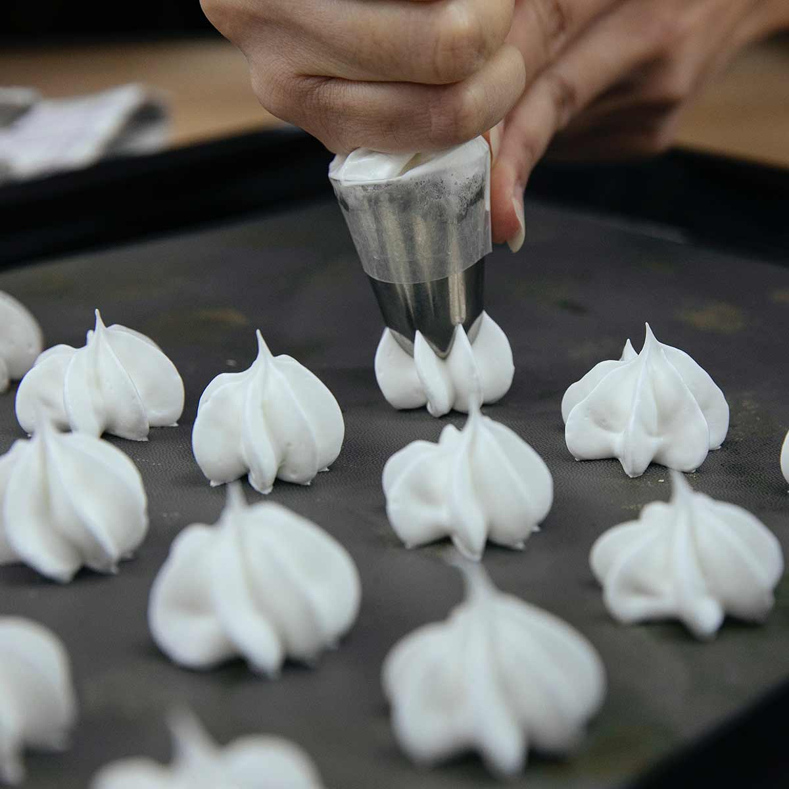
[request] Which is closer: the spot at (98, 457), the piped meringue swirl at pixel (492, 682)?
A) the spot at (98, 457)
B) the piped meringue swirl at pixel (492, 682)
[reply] B
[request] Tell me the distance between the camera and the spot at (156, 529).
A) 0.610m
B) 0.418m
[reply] B
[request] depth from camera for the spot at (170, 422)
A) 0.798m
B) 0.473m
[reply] B
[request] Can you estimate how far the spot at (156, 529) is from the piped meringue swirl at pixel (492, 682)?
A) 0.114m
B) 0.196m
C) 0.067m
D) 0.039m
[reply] A
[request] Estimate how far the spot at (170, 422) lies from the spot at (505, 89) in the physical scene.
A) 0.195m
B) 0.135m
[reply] B
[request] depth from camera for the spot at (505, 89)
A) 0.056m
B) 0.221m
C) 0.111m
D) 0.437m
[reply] D
